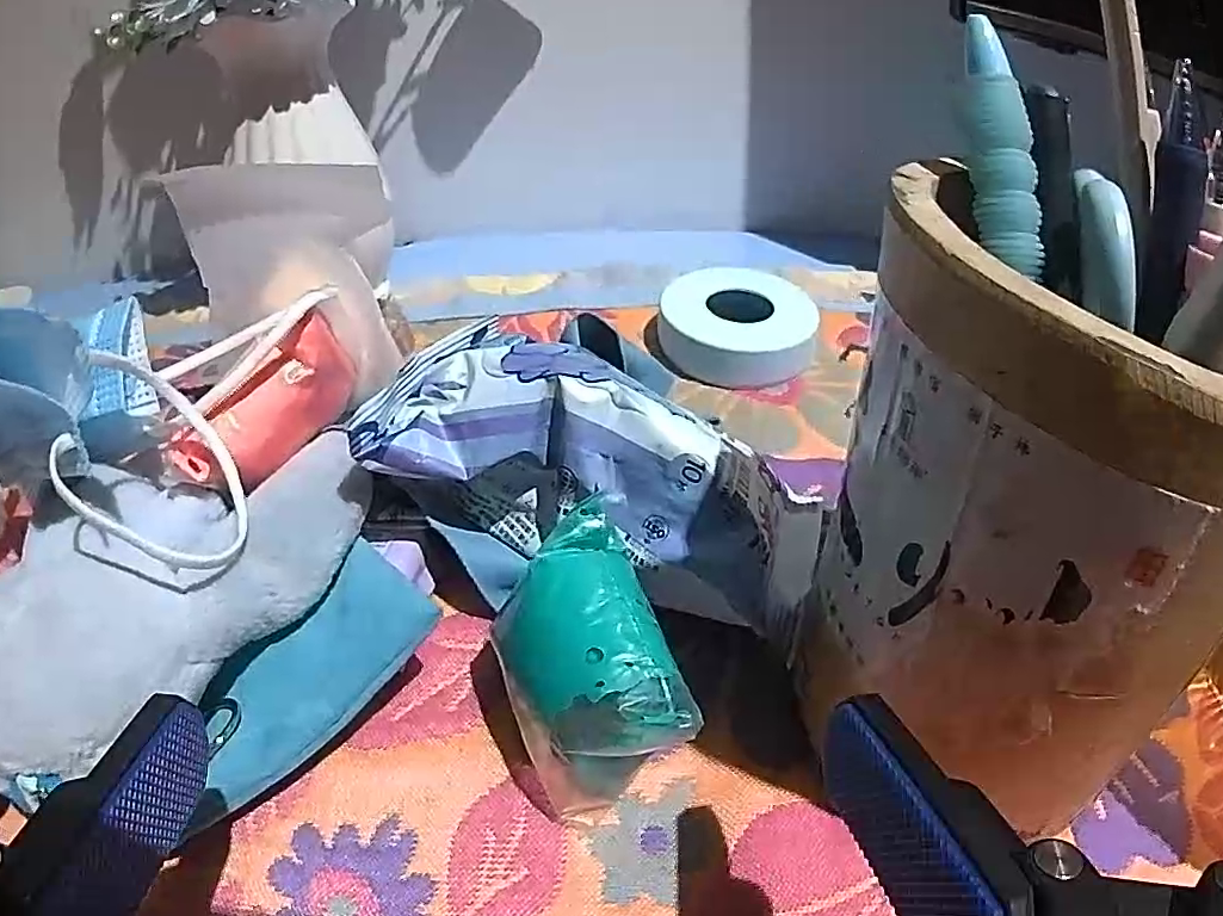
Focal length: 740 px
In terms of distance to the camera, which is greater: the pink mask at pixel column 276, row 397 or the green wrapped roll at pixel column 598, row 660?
The pink mask
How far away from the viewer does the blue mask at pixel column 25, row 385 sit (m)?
Approximately 0.139 m
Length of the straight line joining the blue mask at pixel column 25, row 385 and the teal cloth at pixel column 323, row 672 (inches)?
Approximately 3.8 in
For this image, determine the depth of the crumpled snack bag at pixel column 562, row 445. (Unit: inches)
Approximately 6.9 in
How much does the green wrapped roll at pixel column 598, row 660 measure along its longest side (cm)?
Approximately 5.2 cm
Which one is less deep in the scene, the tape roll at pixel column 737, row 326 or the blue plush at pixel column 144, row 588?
The blue plush
